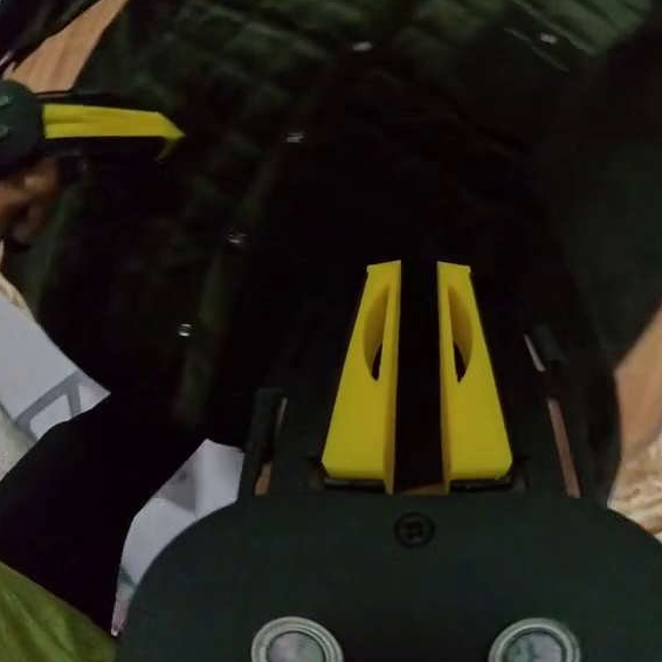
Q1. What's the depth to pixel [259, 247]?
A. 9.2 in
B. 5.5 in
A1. A. 9.2 in

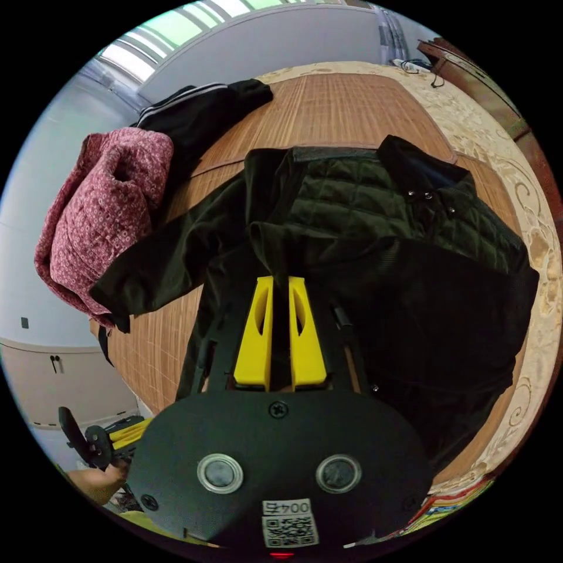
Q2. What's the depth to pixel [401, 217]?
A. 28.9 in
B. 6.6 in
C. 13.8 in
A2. B. 6.6 in

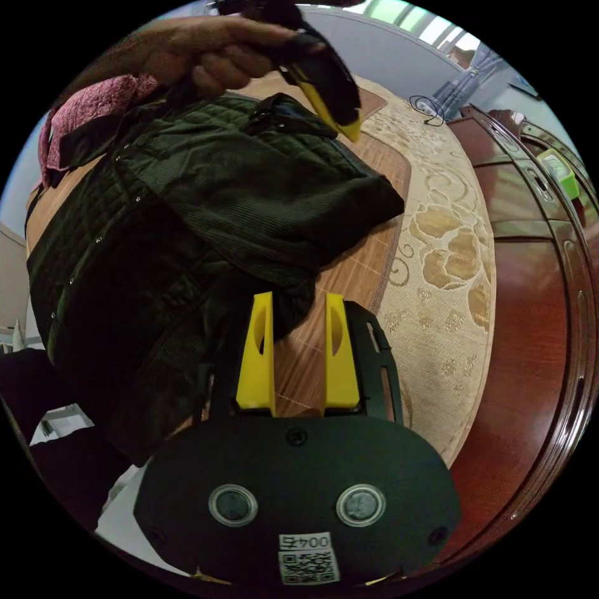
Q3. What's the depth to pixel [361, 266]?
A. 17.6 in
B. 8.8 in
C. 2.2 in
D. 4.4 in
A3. B. 8.8 in

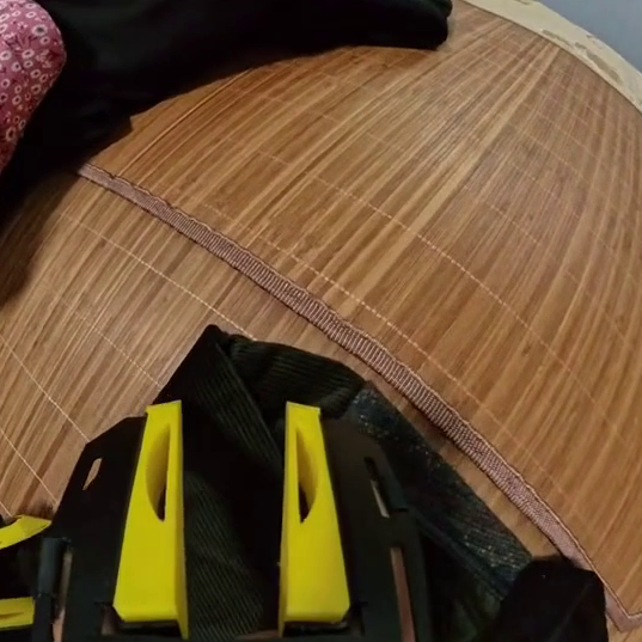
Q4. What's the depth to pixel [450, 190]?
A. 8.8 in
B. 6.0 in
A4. A. 8.8 in

